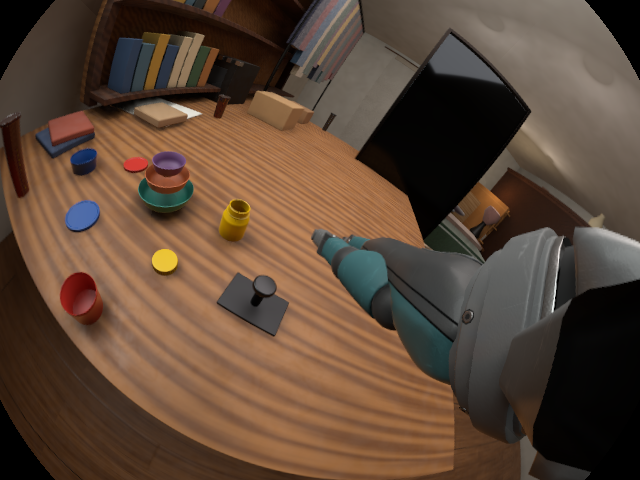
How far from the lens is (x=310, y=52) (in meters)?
1.461

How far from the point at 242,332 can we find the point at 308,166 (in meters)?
0.892

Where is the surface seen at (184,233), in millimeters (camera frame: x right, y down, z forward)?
(-312, -15, 429)

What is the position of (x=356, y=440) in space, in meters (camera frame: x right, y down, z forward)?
(0.071, 0.392, 0.287)

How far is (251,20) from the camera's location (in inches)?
40.06

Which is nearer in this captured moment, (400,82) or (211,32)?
(211,32)

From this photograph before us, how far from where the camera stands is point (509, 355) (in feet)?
0.080

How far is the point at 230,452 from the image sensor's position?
0.628 feet

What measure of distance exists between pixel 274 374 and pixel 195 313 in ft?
0.592

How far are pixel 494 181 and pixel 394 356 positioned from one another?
646.6cm

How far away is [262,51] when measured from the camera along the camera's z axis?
1490mm

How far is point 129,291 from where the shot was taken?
275 mm

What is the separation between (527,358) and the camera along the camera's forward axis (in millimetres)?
13

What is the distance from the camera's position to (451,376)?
0.148ft

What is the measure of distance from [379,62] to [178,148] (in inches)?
208.40

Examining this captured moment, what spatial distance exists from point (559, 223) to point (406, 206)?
10.042 feet

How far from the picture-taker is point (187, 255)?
15.70 inches

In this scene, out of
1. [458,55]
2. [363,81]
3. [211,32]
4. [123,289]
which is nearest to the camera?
[123,289]

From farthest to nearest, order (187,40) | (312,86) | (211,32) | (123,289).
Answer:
1. (312,86)
2. (211,32)
3. (187,40)
4. (123,289)

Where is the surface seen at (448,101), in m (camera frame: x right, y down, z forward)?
(1.018, -1.097, 1.245)

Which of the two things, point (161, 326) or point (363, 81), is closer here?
point (161, 326)

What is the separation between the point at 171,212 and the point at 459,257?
567 millimetres

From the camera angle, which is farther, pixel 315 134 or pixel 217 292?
pixel 315 134
